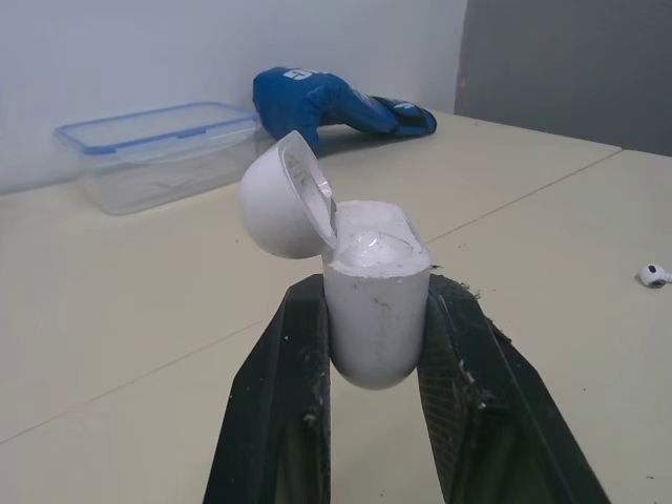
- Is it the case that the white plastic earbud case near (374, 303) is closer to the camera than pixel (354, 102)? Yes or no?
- yes
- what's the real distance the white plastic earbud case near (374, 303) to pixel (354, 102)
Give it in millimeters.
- It's about 525 mm.
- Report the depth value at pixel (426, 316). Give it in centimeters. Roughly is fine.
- 8 cm or so.
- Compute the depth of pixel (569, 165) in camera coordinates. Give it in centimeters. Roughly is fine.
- Close to 52 cm.
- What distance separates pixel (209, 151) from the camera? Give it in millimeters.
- About 464 mm.
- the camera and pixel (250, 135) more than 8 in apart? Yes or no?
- yes
